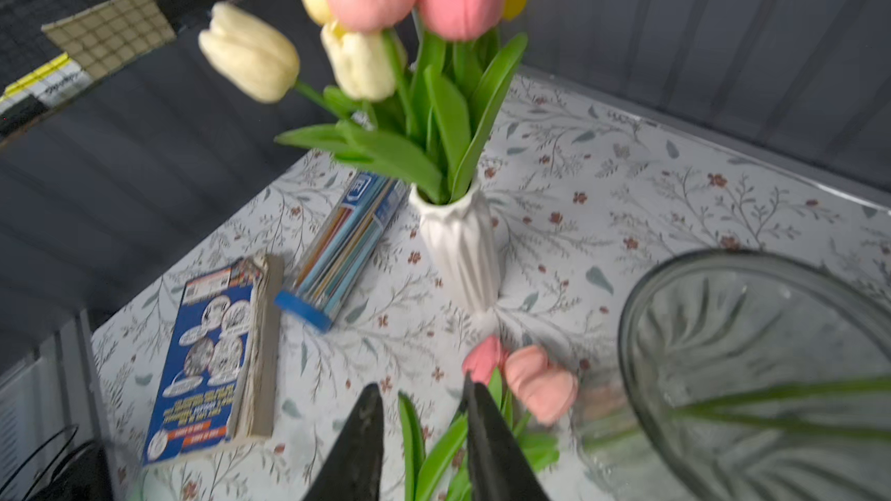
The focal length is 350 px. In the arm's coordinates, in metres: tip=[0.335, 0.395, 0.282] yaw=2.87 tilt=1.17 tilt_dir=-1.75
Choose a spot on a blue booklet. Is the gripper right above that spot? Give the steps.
Blue booklet: pixel (210, 357)
Where the gripper would land: (499, 479)
Offset right in the picture: about -0.302 m
Offset up in the picture: about 0.102 m
Picture right, in the arm's axes = (cos(yaw), sin(yaw)) = (cos(2.87), sin(2.87)) = (-0.963, 0.268)
Picture up, in the arm's axes = (-sin(yaw), cos(yaw)) = (-0.268, -0.963)
Move = offset right * picture right + offset up * picture up = -0.302 * (-0.963, 0.268) + 0.102 * (-0.268, -0.963) = (0.263, -0.179) m
Goal = tip + move = (0.335, 0.395) + (0.263, -0.179) = (0.598, 0.216) m
Length of the move = sqrt(0.263^2 + (-0.179)^2) = 0.318 m
Lined up (within 0.02 m)? 0.318 >= 0.02, so no
